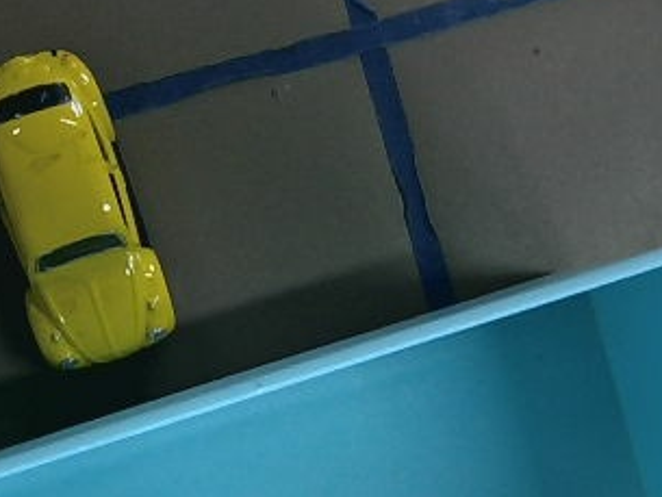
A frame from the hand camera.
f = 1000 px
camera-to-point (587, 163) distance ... 38 centimeters.
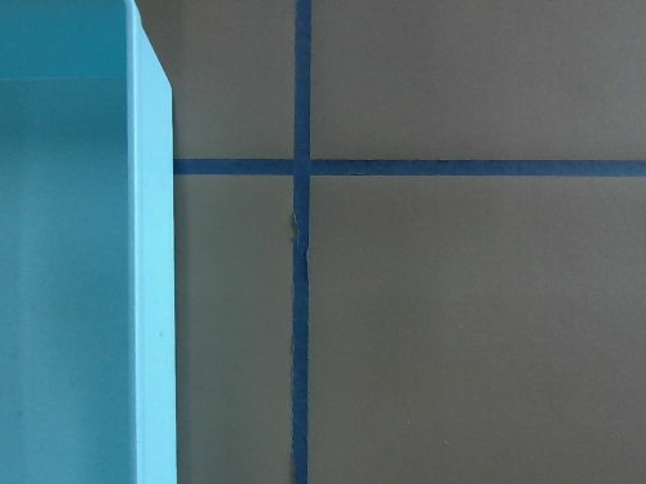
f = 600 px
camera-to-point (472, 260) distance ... 38 centimeters.
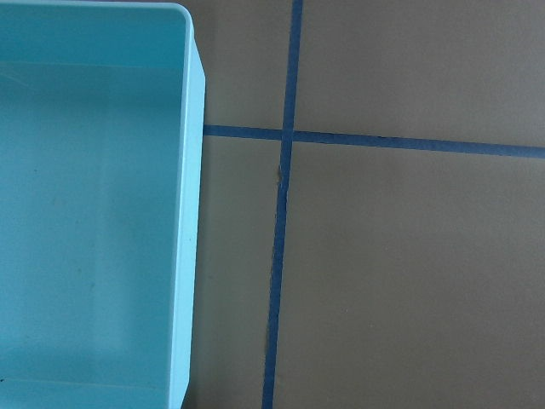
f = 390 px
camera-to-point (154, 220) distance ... 38 centimeters.
